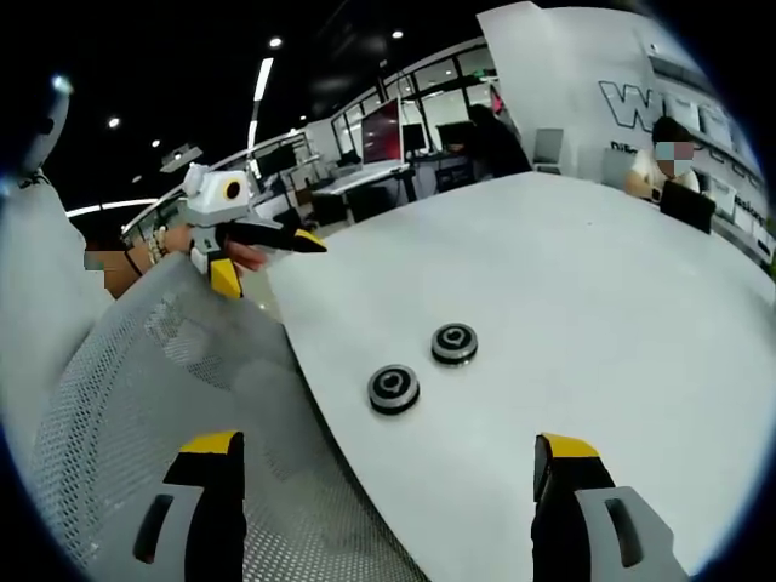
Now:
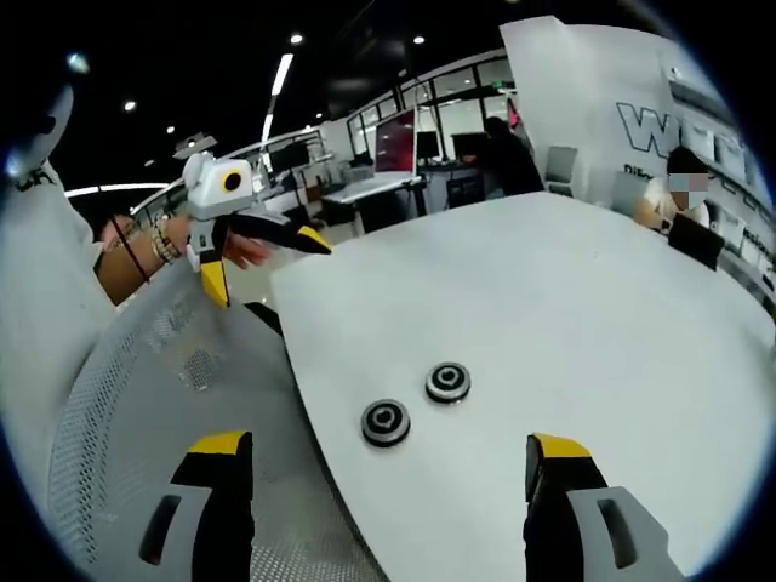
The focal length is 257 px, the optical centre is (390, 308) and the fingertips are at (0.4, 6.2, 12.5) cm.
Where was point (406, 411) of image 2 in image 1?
[414, 375]
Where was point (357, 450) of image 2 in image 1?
[365, 420]
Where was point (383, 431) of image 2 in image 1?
[391, 396]
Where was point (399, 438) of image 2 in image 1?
[408, 402]
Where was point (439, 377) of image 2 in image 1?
[445, 338]
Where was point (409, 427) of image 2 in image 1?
[418, 391]
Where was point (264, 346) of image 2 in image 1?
[265, 334]
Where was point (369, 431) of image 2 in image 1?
[376, 397]
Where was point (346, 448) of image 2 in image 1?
[353, 419]
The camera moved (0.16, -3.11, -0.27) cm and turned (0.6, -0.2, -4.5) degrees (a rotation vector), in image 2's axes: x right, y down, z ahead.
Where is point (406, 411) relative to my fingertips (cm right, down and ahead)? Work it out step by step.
Same point in image 1: (414, 375)
Lens distortion: too large to triangulate
Depth by eye ≈ 21.0 cm
Right of the camera ≈ 1.4 cm
Down from the camera ≈ 9.0 cm
From the fingertips = (right, down, depth) - fingertips = (1.4, 9.0, 21.0) - (0.4, 6.2, 12.5) = (1.0, 2.8, 8.5) cm
Would closing now pinch that exact spot? no
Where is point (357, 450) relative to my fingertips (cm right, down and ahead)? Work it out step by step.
Same point in image 1: (365, 420)
Lens distortion: too large to triangulate
Depth by eye ≈ 20.0 cm
Right of the camera ≈ -3.0 cm
Down from the camera ≈ 12.5 cm
From the fingertips = (right, down, depth) - fingertips = (-3.0, 12.5, 20.0) - (0.4, 6.2, 12.5) = (-3.4, 6.3, 7.5) cm
Would closing now pinch that exact spot? no
